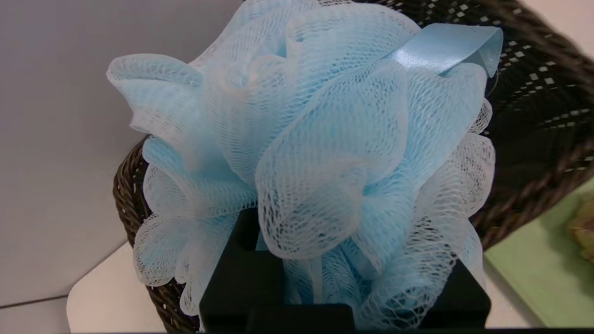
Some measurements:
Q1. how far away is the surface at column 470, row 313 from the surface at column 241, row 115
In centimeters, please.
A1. 10 centimeters.

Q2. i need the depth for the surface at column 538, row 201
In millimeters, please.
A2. 158 millimeters.

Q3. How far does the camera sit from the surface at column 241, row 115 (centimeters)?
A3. 11 centimeters.

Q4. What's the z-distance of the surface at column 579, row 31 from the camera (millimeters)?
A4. 254 millimeters.

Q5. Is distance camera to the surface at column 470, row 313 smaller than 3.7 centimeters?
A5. No.

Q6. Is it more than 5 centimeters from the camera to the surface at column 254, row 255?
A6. Yes.

